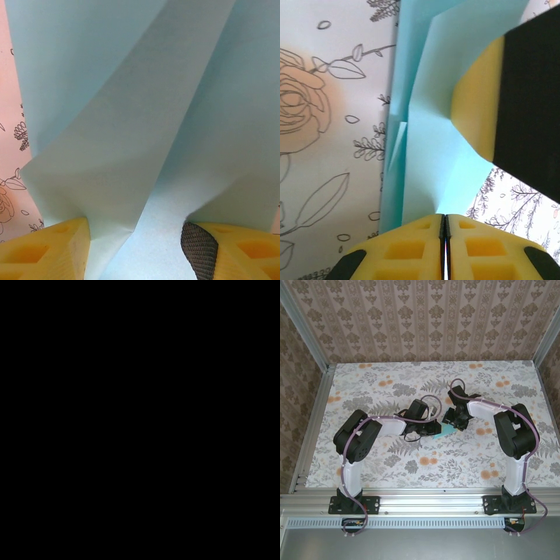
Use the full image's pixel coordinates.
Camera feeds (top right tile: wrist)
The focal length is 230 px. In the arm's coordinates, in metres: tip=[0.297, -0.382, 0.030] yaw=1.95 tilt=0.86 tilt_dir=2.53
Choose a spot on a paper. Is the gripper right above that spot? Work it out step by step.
Paper: at (427, 146)
Spot straight below the gripper: (428, 216)
Gap right in the picture ≈ -0.001 m
Gap up in the picture ≈ 0.032 m
Picture right, in the arm's axes = (cos(yaw), sin(yaw)) = (cos(1.95), sin(1.95)) = (-0.370, 0.929)
Picture up, in the arm's axes = (-sin(yaw), cos(yaw)) = (-0.929, -0.370)
Move = gap right × picture right + gap up × picture up = -0.001 × (-0.370, 0.929) + 0.032 × (-0.929, -0.370) = (-0.029, -0.013) m
Goal = tip + move = (0.297, -0.382) + (-0.029, -0.013) = (0.268, -0.395) m
Distance to move = √((-0.029)² + (-0.013)²) = 0.032 m
Lined up (within 0.02 m)? 0.032 ≥ 0.02, so no
